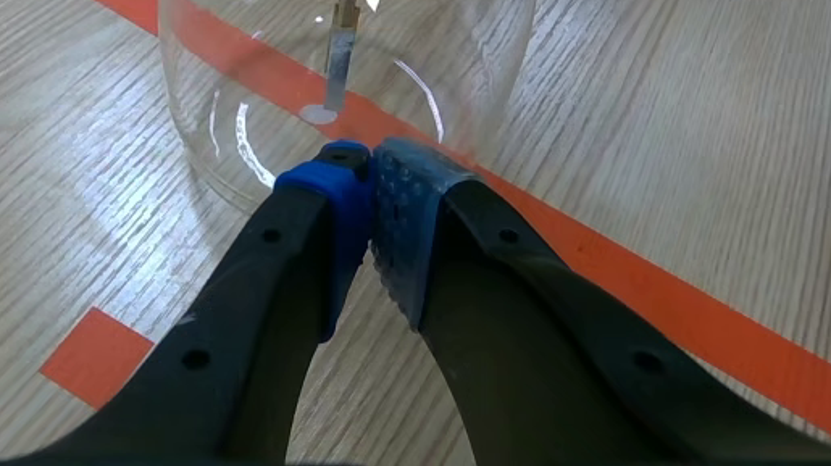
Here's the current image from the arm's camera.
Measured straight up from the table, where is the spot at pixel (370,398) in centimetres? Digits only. 0.0
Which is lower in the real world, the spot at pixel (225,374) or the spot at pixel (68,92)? spot at pixel (68,92)
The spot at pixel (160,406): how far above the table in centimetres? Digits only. 10.0
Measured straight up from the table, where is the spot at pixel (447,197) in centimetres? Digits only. 8.1
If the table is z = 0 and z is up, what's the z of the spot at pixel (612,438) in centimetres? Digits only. 10.0
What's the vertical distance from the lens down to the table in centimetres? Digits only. 16.6
